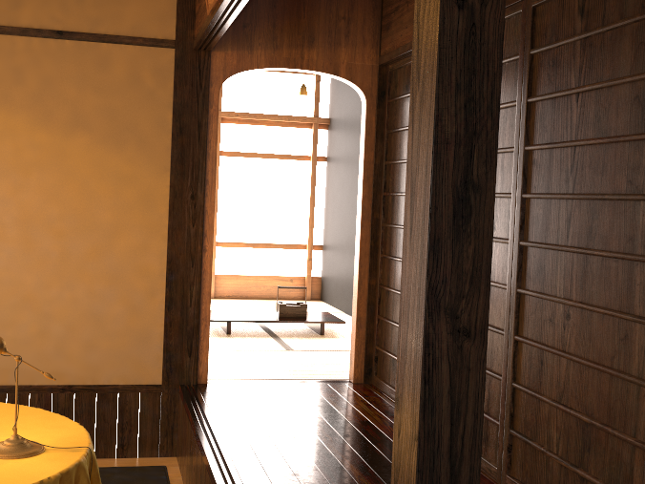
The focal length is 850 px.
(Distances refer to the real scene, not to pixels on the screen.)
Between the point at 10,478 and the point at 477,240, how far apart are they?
6.23 feet

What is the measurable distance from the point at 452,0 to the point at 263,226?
41.1 ft

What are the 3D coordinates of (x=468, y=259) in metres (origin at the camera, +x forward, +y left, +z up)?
(1.28, -0.22, -0.03)

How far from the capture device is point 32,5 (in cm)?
474

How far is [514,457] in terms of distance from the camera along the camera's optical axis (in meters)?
3.47

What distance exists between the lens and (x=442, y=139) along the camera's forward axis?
126 centimetres

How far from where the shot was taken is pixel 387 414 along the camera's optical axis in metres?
4.62

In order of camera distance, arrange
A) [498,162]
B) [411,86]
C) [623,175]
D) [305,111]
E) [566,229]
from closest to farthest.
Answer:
1. [411,86]
2. [623,175]
3. [566,229]
4. [498,162]
5. [305,111]

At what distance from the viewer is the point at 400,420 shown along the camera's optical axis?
1.36 metres

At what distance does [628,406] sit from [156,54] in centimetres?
335

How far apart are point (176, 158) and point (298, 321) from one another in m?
2.53

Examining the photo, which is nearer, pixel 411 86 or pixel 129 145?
pixel 411 86

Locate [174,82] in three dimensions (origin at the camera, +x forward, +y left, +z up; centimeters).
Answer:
(496, 88, 94)

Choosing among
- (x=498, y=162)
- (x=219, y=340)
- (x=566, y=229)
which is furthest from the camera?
(x=219, y=340)

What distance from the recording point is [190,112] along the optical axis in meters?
4.99

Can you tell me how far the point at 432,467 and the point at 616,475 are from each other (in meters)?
1.76

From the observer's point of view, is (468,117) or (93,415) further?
(93,415)

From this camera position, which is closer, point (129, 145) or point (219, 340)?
point (129, 145)

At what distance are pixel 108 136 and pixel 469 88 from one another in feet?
12.9

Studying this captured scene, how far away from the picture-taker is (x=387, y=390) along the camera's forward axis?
200 inches

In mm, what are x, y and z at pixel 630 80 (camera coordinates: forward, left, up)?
(2763, -994, 522)

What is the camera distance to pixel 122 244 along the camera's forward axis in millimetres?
4952

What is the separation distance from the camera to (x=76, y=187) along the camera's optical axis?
16.0ft
